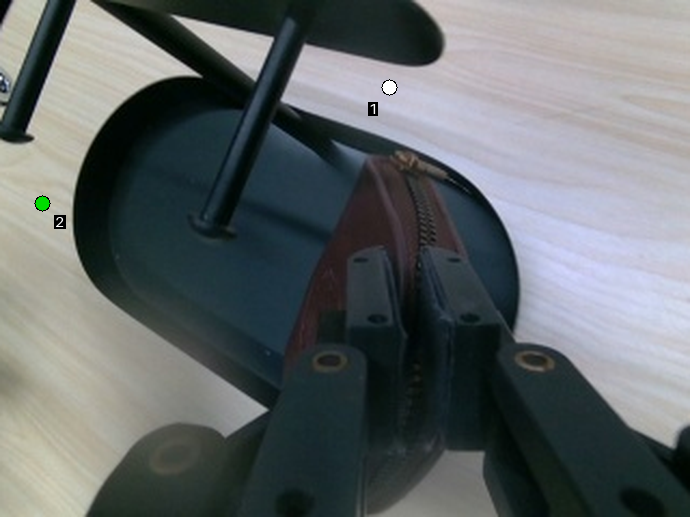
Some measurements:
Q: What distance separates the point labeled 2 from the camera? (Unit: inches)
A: ~14.9 in
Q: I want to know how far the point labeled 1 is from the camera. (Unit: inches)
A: ~10.9 in
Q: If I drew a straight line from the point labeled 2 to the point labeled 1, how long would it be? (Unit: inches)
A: ~11.4 in
